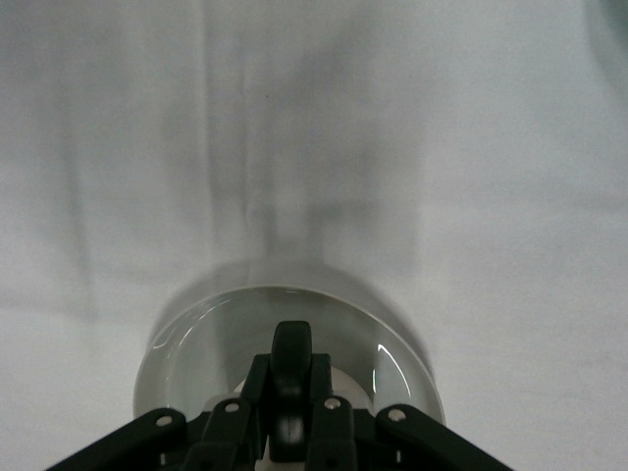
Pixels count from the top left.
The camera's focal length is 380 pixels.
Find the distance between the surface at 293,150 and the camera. It's 0.203m away.
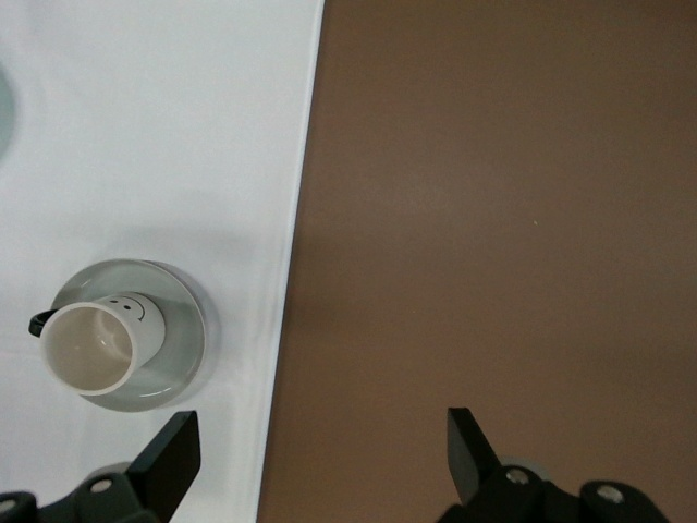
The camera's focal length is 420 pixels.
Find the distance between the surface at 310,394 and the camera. It's 0.517m away.
